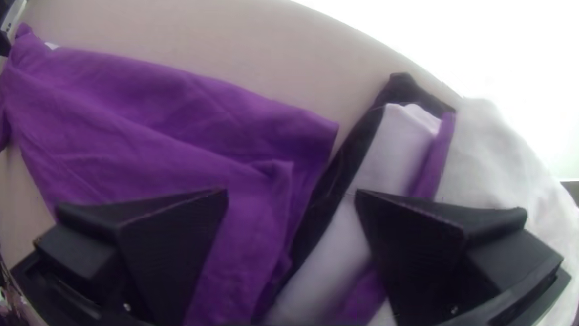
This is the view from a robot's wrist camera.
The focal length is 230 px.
Which is the closer of the two, the spot at 186,147 or the spot at 213,223?

spot at 213,223

Please report the distance between the lens and the spot at 371,57. Give it in cm.

16.0

The spot at 429,44 is how far from the camera in cm?

16.4

How far do you reckon the spot at 177,10 is from the spot at 186,147 in cm?

13.2

Tell me how far it is between the spot at 213,223 and the spot at 429,44. Give it in cm.

22.6

How far is it from the spot at 120,177 over to the spot at 371,57 in cm?

21.7

